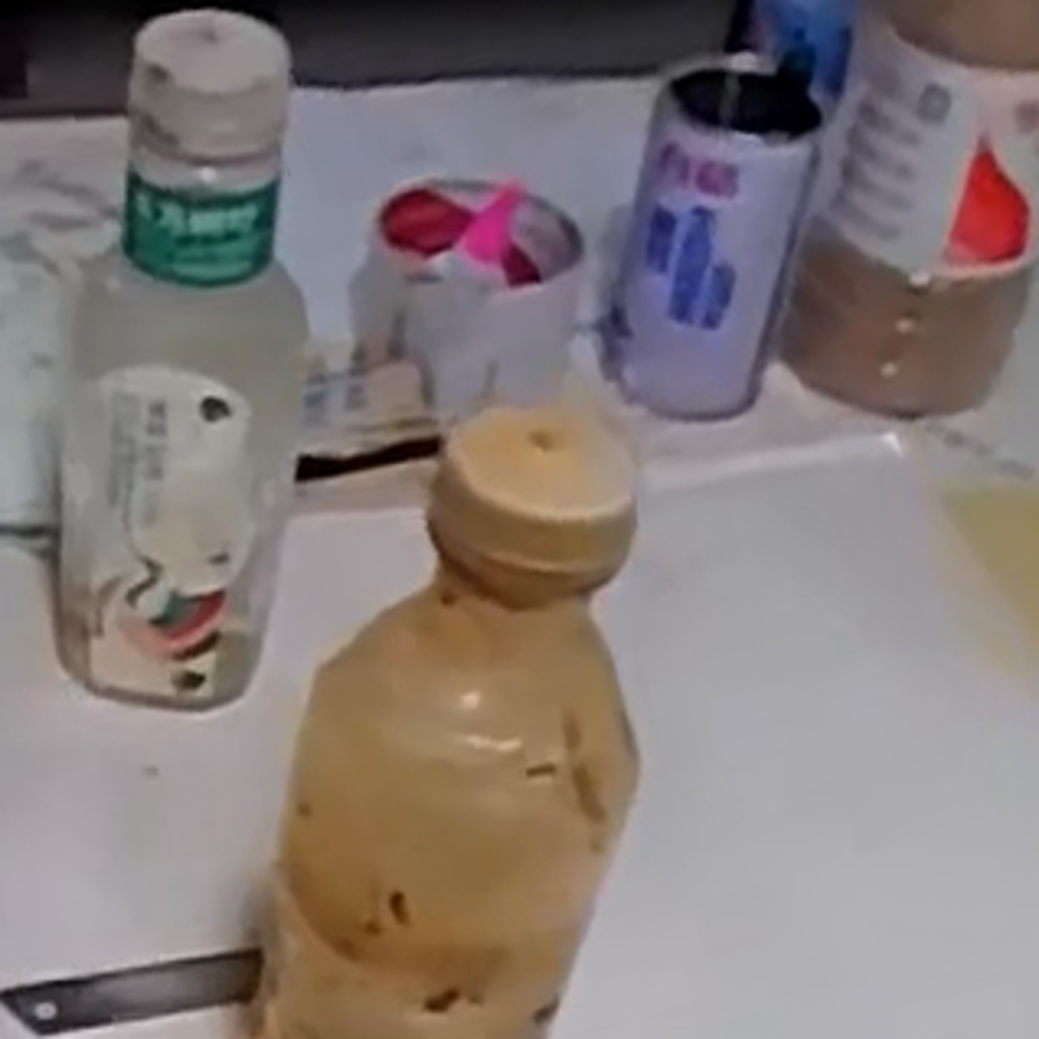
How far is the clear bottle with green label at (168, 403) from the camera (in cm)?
63.3
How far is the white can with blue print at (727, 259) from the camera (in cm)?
84.3
